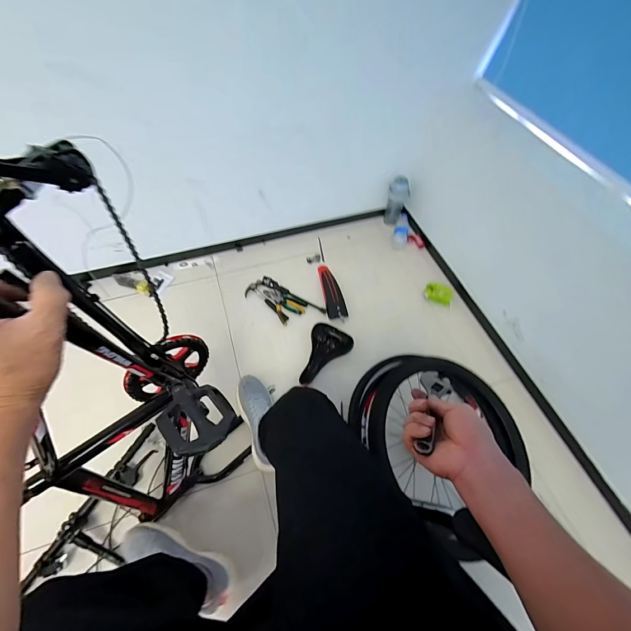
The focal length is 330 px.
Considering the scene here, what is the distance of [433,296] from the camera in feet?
4.37

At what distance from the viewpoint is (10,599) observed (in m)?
0.21

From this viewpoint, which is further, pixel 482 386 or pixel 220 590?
pixel 482 386

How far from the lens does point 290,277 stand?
1.37 meters

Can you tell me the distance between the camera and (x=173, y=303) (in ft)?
4.21

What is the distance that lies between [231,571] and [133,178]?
1.22 metres

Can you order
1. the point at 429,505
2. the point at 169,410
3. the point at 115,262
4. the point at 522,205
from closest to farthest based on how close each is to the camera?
the point at 169,410 < the point at 429,505 < the point at 522,205 < the point at 115,262

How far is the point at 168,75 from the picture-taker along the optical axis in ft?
3.38

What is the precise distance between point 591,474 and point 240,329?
1.23 metres

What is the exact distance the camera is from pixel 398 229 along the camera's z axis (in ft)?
4.79

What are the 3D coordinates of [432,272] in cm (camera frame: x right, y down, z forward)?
(50.7, -18.5, 140.8)

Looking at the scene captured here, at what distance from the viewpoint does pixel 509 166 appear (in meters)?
0.96

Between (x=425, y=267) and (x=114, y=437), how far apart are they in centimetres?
126.8

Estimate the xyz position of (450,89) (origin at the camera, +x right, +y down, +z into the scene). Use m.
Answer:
(0.457, -0.768, 1.106)

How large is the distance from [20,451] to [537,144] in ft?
3.83

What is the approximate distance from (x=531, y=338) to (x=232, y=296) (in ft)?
3.58

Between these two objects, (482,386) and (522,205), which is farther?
(482,386)

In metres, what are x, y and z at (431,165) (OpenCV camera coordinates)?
(0.439, -0.566, 1.233)

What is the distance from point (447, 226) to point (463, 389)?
633 mm

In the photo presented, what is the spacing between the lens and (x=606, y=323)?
85.5cm

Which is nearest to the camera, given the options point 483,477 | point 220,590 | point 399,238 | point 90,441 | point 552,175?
point 483,477

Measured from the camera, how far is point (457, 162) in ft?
3.73

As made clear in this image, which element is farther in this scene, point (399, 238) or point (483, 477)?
point (399, 238)
